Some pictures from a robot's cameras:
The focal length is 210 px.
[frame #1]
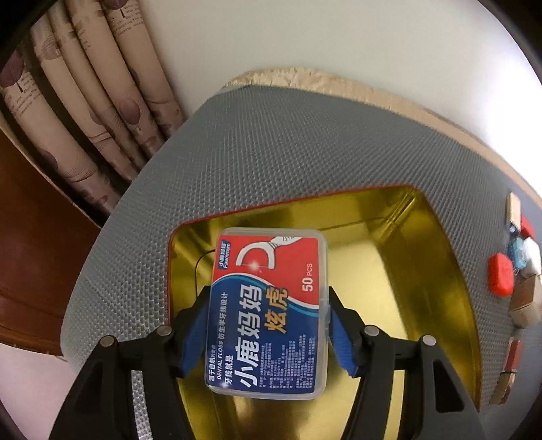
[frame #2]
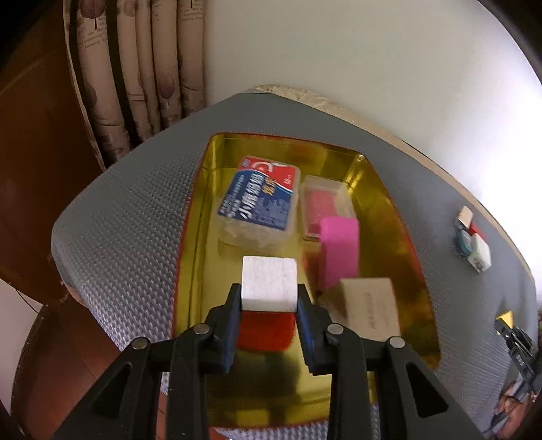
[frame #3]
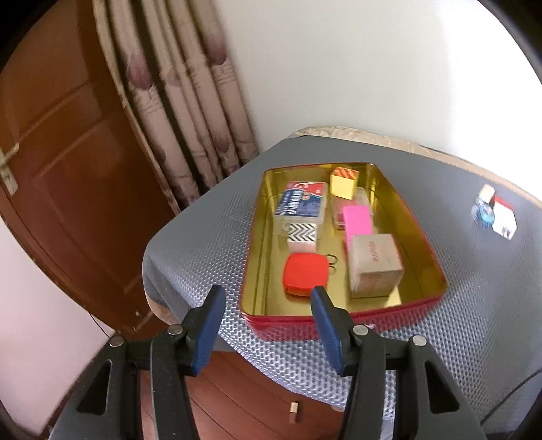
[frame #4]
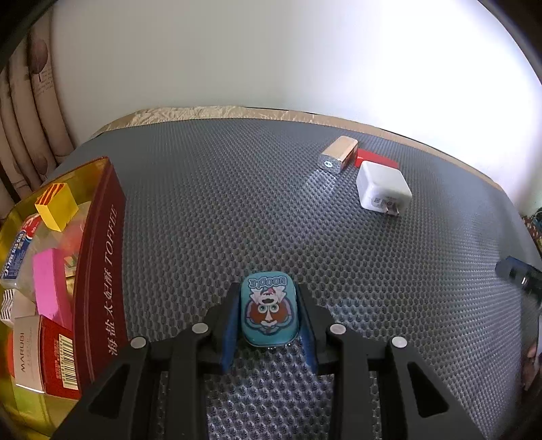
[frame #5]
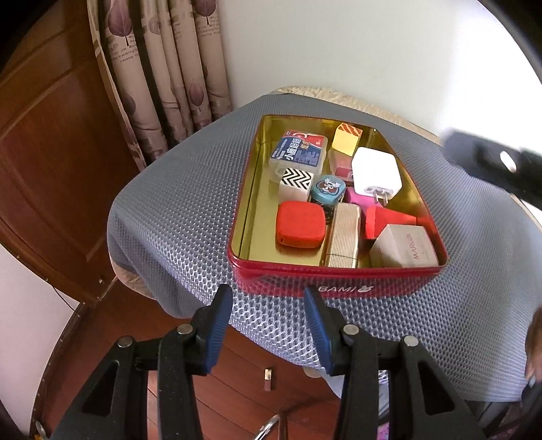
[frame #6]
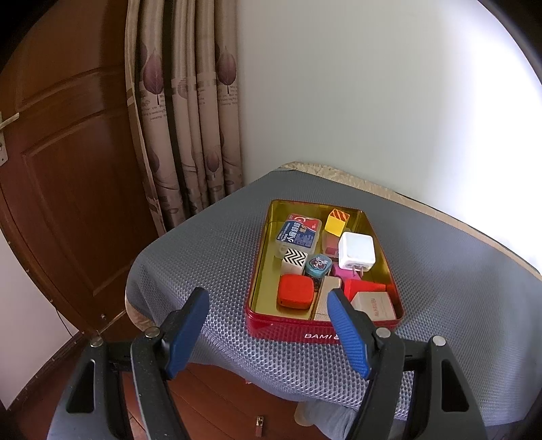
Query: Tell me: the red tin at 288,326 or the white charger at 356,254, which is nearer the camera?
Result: the red tin
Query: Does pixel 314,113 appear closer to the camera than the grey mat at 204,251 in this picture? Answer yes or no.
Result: no
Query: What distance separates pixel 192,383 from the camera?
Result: 0.58 m
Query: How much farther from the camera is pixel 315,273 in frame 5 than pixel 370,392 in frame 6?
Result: 0.08 m
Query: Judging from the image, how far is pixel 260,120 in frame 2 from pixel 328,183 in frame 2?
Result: 0.19 m
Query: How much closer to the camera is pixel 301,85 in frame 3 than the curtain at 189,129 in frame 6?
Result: 0.09 m
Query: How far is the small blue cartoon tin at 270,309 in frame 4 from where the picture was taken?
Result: 0.09 m
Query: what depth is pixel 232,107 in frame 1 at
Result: 0.27 m
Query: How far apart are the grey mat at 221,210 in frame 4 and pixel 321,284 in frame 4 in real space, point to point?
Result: 0.10 m
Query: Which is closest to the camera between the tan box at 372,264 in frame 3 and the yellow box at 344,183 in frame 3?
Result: the tan box
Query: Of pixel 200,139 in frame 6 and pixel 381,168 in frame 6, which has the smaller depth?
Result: pixel 381,168 in frame 6
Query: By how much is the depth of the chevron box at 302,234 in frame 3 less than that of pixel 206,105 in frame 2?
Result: 0.41 m
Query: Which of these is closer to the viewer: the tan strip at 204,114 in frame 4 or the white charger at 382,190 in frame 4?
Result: the white charger
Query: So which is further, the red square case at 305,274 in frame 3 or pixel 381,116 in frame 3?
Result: pixel 381,116 in frame 3
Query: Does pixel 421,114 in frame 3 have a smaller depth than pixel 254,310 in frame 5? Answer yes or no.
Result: no
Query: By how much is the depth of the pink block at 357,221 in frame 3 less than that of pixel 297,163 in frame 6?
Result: 0.47 m
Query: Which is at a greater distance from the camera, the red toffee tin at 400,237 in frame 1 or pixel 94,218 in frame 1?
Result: pixel 94,218 in frame 1
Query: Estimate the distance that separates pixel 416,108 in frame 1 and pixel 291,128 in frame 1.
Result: 0.25 m
